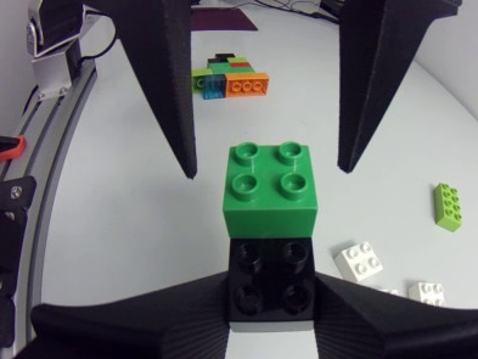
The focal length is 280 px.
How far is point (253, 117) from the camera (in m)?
0.358
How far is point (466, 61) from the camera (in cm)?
56.5
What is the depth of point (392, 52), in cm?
7.8
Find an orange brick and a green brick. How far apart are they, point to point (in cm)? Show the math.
Orange brick: pixel (245, 84), depth ≈ 37.5 cm
Green brick: pixel (269, 201), depth ≈ 9.0 cm
Offset in the image plane ≈ 18.0 cm
Depth offset = 37.5 - 9.0 = 28.5 cm
Straight-line distance = sqrt(offset in the image plane^2 + depth offset^2) = sqrt(18.0^2 + 28.5^2) = 33.7 cm
